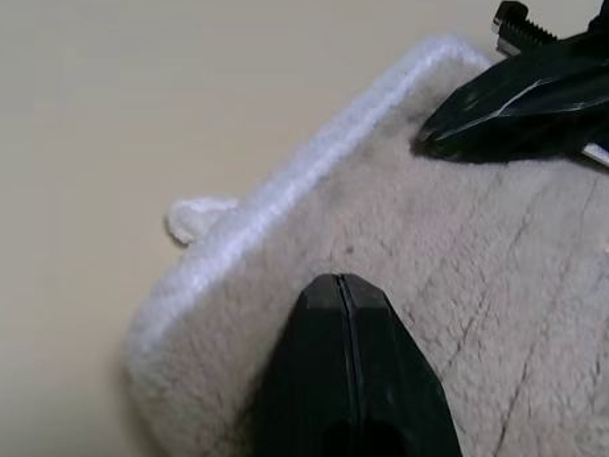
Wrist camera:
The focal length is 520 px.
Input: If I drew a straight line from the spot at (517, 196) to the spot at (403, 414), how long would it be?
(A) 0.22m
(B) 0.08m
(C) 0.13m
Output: C
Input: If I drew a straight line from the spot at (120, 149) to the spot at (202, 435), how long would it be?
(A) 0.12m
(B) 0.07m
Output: A
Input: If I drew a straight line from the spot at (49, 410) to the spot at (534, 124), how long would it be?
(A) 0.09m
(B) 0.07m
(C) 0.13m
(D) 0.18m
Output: D
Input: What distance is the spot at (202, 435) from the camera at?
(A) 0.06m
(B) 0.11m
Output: B
